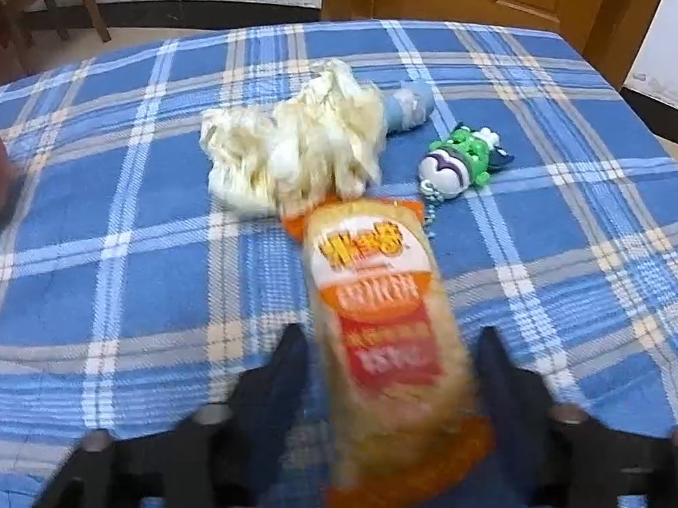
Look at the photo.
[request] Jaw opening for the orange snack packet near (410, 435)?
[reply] 40 mm
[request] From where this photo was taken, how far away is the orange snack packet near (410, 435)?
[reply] 96 mm
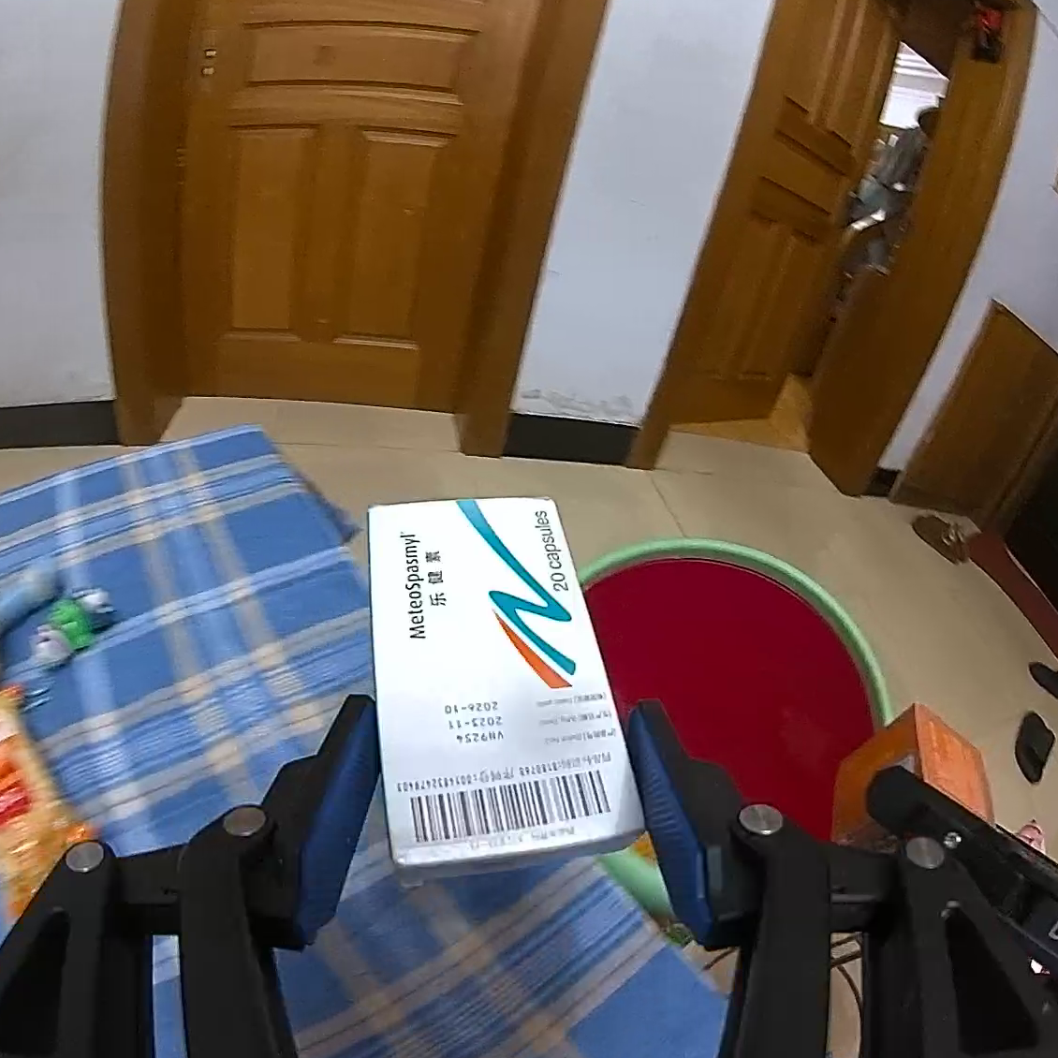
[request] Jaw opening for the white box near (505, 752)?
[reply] 47 mm
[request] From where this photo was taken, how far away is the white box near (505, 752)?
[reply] 105 mm
